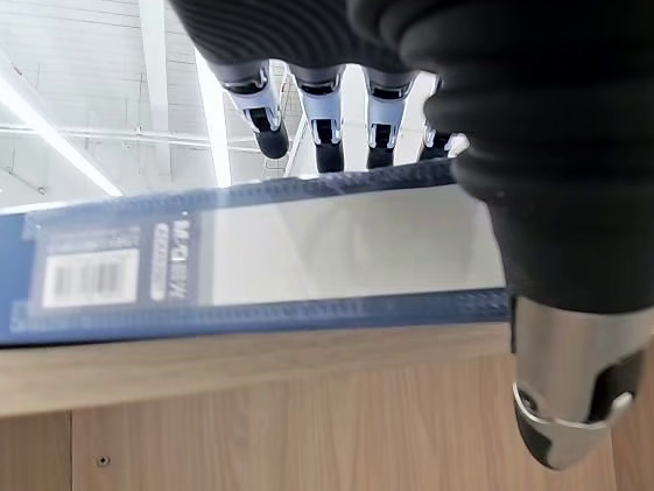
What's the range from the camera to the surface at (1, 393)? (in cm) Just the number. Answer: 9.8
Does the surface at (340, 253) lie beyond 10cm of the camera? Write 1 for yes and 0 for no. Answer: 0
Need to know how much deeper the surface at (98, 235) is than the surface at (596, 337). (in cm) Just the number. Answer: 2.5
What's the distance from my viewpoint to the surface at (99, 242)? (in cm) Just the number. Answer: 9.1
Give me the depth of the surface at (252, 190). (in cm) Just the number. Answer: 8.5
